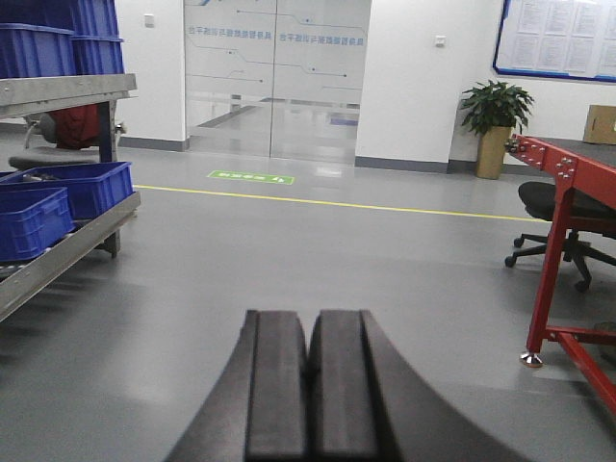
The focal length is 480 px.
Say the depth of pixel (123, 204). 2.10 m
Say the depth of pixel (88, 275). 2.19 m
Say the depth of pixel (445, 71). 4.60 m
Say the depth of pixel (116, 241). 2.38 m
